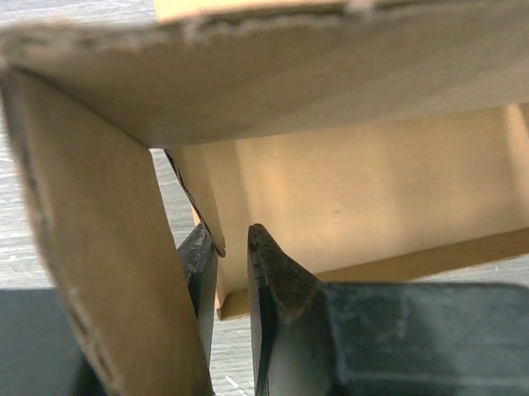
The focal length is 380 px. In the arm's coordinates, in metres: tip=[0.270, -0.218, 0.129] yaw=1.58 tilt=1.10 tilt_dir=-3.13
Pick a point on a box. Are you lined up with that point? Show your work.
Box: at (370, 145)
Going straight down, the gripper lands at: (232, 251)
Gap right in the picture ≈ 0.098 m
Gap up in the picture ≈ 0.075 m
Picture right, in the arm's axes = (cos(yaw), sin(yaw)) = (cos(1.58), sin(1.58)) = (-0.009, 1.000)
Picture up, in the arm's axes = (-sin(yaw), cos(yaw)) = (-1.000, -0.009)
Move = gap right · picture right + gap up · picture up = 0.098 · (-0.009, 1.000) + 0.075 · (-1.000, -0.009) = (-0.076, 0.097) m
Target = tip + move = (0.270, -0.218) + (-0.076, 0.097) = (0.194, -0.121) m
Distance to move = √((-0.076)² + 0.097²) = 0.123 m
Lined up (within 0.02 m)? 0.123 ≥ 0.02, so no
